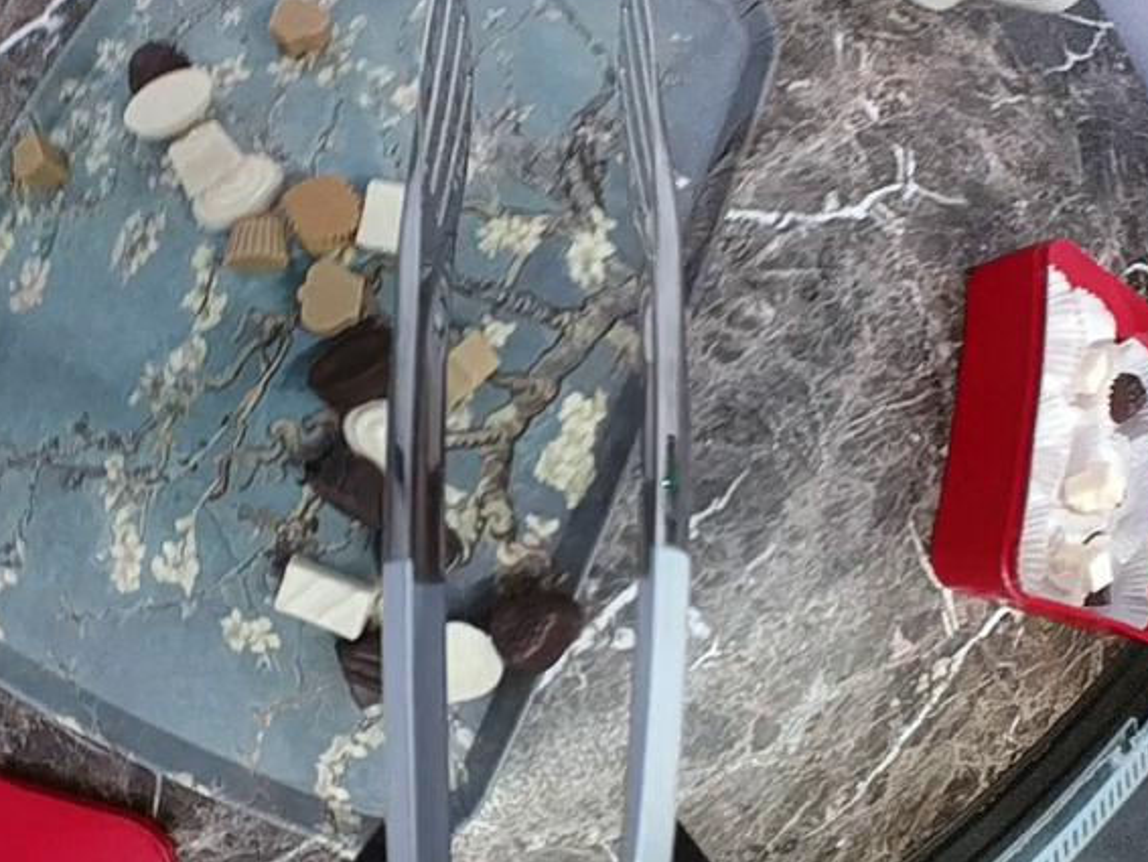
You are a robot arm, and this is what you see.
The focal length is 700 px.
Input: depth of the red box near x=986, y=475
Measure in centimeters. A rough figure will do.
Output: 27
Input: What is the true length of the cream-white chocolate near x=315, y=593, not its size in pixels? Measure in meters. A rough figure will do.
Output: 0.03
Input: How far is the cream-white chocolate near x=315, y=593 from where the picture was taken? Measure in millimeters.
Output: 244
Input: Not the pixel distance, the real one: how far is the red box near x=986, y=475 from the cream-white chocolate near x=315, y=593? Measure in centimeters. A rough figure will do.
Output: 30
